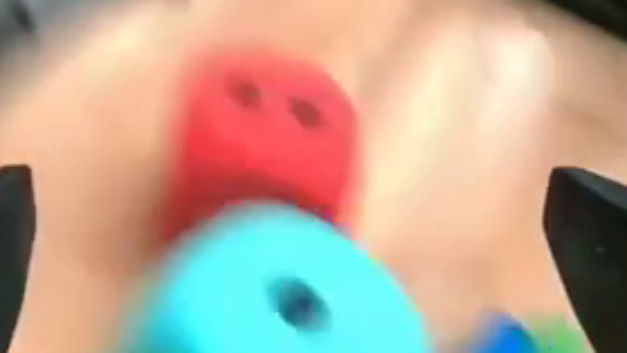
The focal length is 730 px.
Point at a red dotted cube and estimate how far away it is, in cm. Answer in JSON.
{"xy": [266, 136], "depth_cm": 30.1}
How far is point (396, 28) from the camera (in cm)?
56.1
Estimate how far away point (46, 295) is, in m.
0.300
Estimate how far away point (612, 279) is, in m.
0.091
